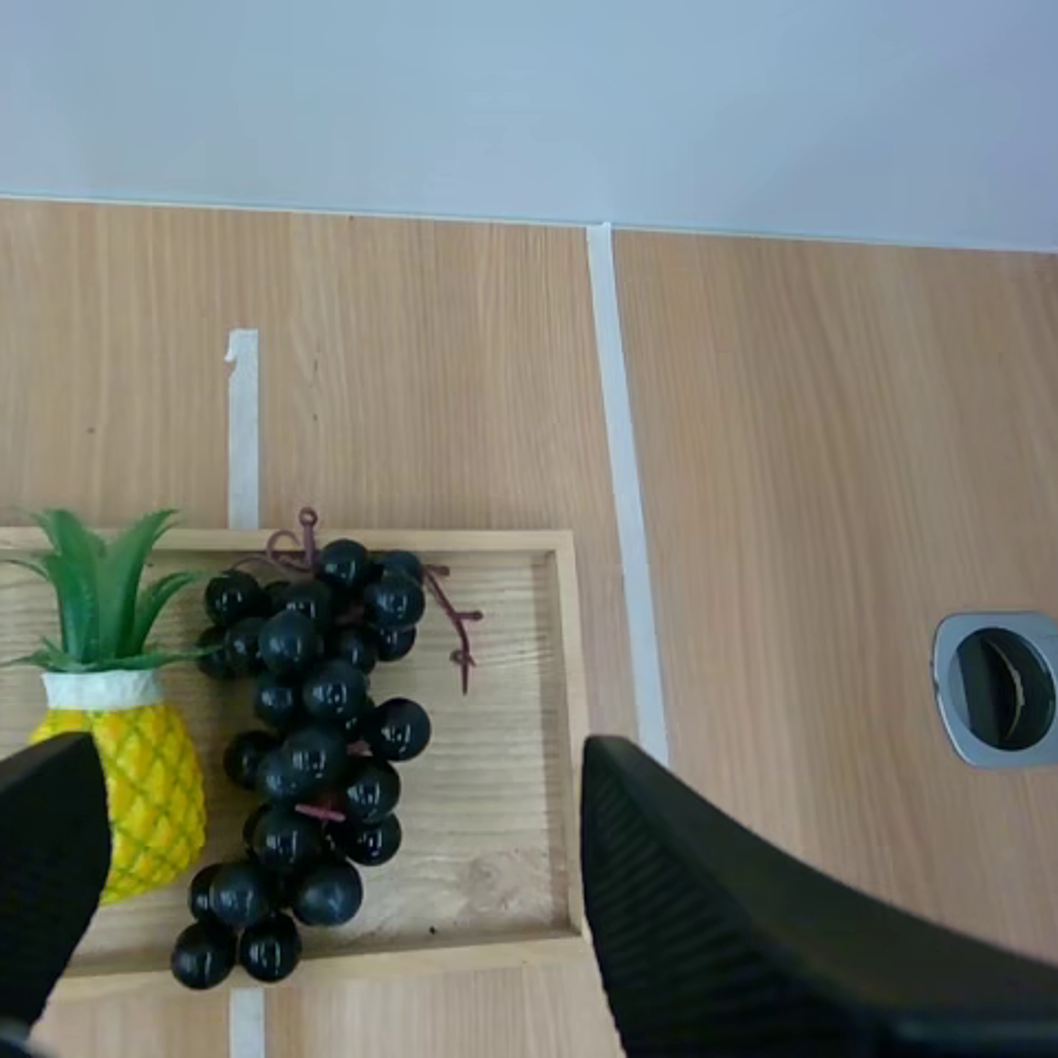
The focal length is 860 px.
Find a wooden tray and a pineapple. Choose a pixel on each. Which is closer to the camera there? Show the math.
Wooden tray: pixel (481, 891), depth: about 32.2 cm
Pineapple: pixel (98, 677), depth: about 26.7 cm
Comparison: 26.7 < 32.2
Answer: pineapple
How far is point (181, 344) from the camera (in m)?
0.36
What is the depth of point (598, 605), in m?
0.36
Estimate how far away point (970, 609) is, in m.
0.39
